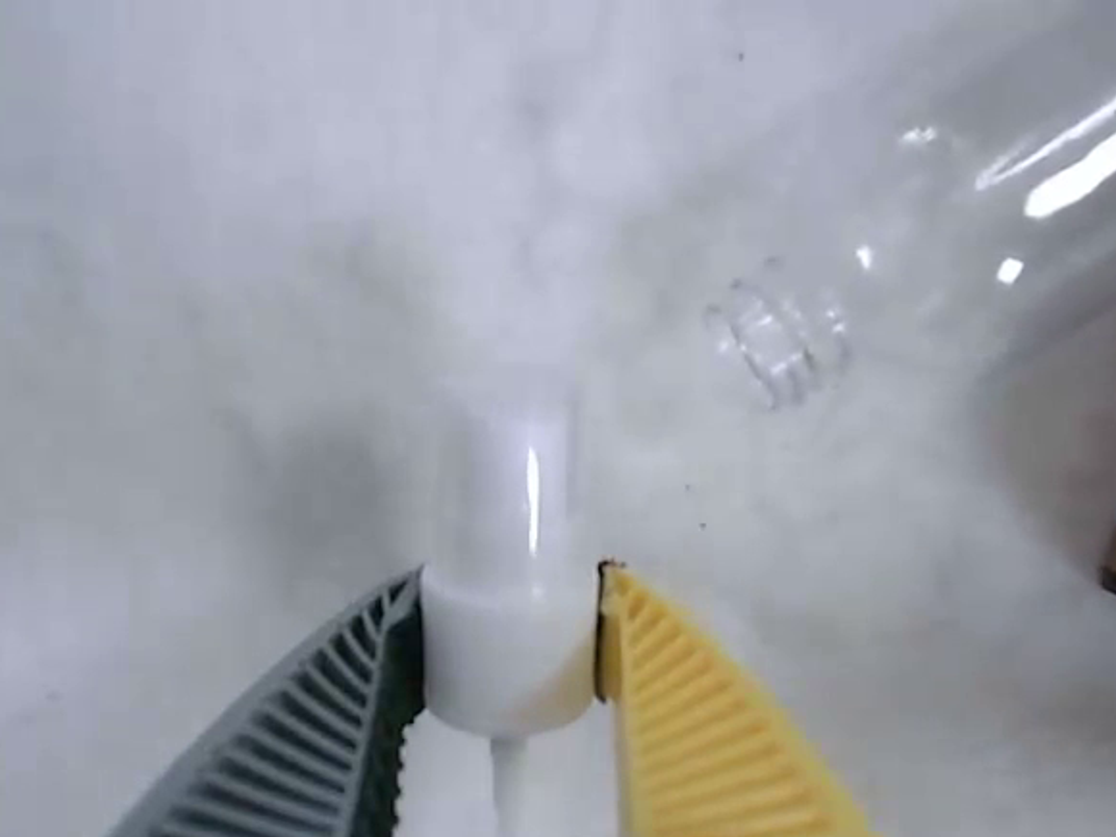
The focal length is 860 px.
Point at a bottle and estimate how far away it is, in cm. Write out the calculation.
Location: (941, 220)
Edge pixels: (888, 70), (994, 370)
Apparent size = sqrt((994 - 888)^2 + (370 - 70)^2) = 318 px
Real size: about 5.6 cm
Depth = focal length * real size / apparent size = 860 * 5.6 / 318 = 15.1 cm
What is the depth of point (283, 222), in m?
0.146
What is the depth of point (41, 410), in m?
0.144
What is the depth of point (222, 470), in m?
0.147
